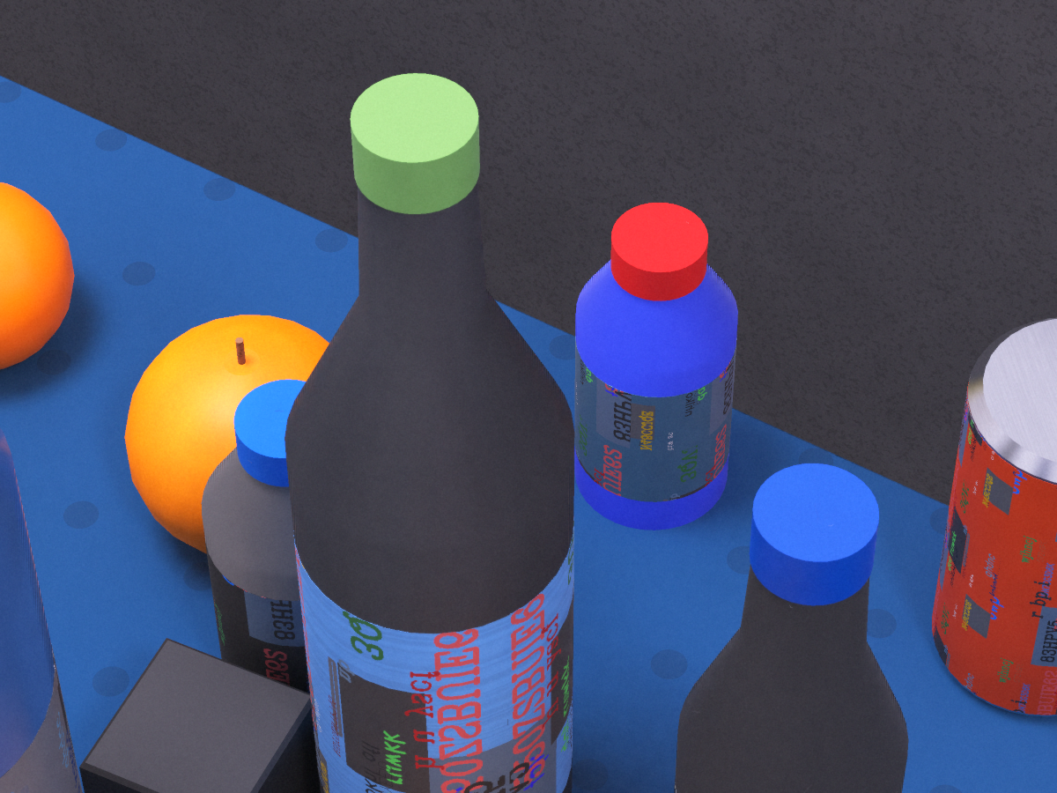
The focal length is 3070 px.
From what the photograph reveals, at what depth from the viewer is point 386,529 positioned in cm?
77.9

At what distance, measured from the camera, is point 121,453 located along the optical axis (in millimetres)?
1044

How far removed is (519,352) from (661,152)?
63.0cm

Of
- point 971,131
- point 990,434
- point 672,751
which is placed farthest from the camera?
point 971,131

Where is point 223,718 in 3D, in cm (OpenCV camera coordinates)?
(-9.0, 9.5, 90.9)

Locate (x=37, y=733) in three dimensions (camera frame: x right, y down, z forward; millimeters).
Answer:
(-125, 86, 781)

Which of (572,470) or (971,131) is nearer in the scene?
(572,470)

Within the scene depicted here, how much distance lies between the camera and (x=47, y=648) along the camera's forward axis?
78.2cm

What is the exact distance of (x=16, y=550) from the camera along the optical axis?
0.739 meters

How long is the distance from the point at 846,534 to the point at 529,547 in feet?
0.340

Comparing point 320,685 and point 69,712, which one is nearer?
point 320,685

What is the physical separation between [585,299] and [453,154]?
26.8 cm

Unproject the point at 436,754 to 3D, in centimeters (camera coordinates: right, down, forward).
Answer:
(-2.5, 9.9, 85.0)

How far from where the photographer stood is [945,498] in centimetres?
145.4

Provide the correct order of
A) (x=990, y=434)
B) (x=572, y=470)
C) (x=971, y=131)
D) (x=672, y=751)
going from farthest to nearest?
(x=971, y=131) → (x=672, y=751) → (x=990, y=434) → (x=572, y=470)

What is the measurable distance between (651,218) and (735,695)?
0.228 meters

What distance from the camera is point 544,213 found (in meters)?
1.476

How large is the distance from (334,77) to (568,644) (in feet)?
2.243

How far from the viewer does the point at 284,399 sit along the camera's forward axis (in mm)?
894

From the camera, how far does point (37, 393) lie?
106.2 centimetres

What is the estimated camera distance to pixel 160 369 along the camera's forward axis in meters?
0.980

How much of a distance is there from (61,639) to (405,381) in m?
0.275
